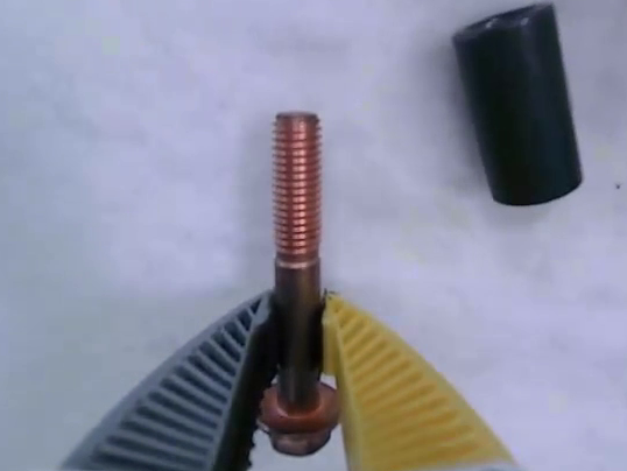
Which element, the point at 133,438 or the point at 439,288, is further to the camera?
the point at 439,288

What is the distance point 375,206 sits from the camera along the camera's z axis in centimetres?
12.8

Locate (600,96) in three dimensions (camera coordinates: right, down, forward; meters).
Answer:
(0.063, -0.031, 0.114)

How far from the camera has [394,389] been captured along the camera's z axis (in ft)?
0.324

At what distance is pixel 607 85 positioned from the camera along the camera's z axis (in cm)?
11.3

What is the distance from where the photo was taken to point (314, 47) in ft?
0.380

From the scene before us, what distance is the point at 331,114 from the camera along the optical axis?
121mm

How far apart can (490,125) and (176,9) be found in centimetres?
7.2

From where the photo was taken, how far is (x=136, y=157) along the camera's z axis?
130 mm

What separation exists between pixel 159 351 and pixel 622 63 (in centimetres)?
13.6

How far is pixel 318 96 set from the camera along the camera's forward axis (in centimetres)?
12.0

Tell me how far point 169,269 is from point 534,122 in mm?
95

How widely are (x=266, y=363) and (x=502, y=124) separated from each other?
0.229 ft

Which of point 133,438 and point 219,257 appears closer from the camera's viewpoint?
point 133,438

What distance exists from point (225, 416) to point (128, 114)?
2.95 inches

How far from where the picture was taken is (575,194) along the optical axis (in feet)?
0.400

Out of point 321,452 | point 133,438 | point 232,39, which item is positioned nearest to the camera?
point 133,438

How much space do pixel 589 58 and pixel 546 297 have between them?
58mm

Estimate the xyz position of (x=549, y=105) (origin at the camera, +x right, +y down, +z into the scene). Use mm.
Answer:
(46, -25, 101)

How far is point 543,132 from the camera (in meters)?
0.102

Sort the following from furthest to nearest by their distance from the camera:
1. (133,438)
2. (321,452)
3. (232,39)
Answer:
(321,452), (232,39), (133,438)

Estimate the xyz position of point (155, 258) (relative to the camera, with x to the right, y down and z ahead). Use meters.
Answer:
(-0.041, 0.006, 0.140)
